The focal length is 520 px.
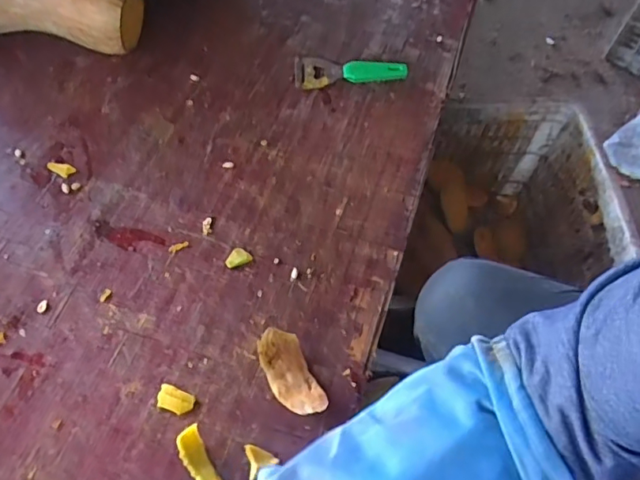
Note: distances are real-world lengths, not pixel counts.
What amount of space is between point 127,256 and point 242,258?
0.118m

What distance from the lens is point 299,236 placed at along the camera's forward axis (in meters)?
0.569

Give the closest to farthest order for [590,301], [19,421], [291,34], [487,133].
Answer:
[590,301], [19,421], [291,34], [487,133]

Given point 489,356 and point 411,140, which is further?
point 411,140

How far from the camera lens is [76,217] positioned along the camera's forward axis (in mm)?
557

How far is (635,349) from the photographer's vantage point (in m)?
0.257

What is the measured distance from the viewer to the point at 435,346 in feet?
1.648

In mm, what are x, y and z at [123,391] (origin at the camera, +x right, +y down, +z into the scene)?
(-181, 140, 478)

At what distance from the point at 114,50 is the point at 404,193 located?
39.8 cm

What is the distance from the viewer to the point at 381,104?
687mm

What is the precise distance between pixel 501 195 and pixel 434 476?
764mm

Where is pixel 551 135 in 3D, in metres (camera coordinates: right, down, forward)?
(0.381, -0.173, 0.855)

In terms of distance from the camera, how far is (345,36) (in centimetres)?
73.2

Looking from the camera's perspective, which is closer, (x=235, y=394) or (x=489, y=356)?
(x=489, y=356)

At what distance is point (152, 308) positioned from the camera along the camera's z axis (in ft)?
1.695

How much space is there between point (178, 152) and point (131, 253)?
0.137 metres

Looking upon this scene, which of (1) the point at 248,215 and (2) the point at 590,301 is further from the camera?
(1) the point at 248,215

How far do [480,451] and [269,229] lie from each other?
0.337 meters

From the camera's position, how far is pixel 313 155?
2.088ft

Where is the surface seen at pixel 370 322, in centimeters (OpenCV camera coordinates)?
(5.2, 8.4, 52.8)

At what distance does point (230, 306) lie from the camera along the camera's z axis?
524 millimetres

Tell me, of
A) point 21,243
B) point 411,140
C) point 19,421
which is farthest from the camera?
point 411,140

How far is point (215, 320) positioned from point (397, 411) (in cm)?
24.2
